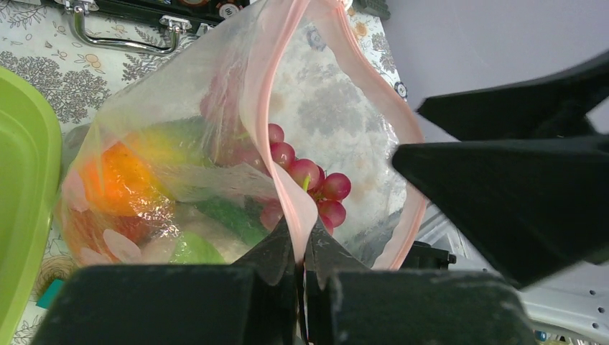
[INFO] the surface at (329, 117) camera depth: 0.526 m.
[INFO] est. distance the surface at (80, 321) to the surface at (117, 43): 0.404 m.
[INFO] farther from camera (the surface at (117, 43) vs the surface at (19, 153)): The surface at (117, 43).
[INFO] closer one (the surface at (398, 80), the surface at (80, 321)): The surface at (80, 321).
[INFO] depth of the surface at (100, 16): 0.346 m.
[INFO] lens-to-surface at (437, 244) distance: 0.633 m.
